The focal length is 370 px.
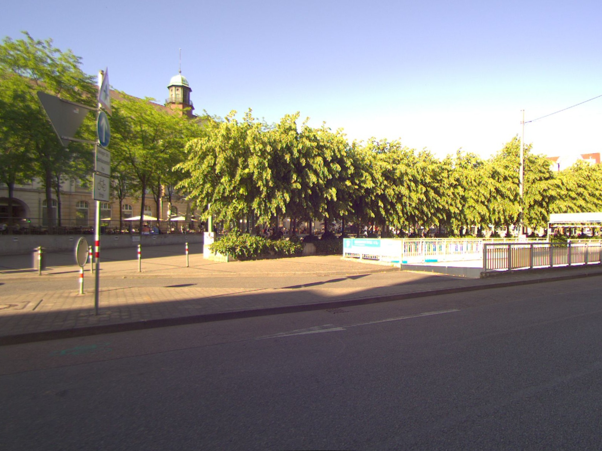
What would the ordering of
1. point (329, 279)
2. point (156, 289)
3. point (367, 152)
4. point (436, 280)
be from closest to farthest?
point (156, 289) < point (436, 280) < point (329, 279) < point (367, 152)

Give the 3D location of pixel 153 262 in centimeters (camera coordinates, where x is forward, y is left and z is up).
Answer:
(1589, 617, -149)

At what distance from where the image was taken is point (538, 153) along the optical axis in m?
28.9

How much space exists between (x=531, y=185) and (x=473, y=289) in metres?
23.1

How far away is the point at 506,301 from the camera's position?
768cm

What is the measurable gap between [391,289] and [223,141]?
11745 millimetres

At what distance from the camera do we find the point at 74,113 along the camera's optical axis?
20.9 feet

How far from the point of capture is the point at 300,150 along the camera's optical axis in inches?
811

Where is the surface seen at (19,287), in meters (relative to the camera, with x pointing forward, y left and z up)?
(9.74, 7.07, -1.51)

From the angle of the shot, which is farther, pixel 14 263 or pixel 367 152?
pixel 367 152

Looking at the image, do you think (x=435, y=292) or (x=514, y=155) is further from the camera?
(x=514, y=155)

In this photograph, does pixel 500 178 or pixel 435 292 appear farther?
pixel 500 178

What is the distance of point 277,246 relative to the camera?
19468 mm

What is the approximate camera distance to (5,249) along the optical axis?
22.6 metres

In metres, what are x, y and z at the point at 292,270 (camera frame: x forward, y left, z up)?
(13.63, 0.29, -1.57)

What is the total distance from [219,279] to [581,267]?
45.0 ft

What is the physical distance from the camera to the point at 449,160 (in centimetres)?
2778

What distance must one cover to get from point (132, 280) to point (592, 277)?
14.7 m

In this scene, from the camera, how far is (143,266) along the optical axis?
555 inches

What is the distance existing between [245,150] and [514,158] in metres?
22.5

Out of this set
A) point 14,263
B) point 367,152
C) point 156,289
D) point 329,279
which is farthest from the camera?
point 367,152

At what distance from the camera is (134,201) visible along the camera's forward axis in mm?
68744

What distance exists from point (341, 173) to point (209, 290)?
596 inches
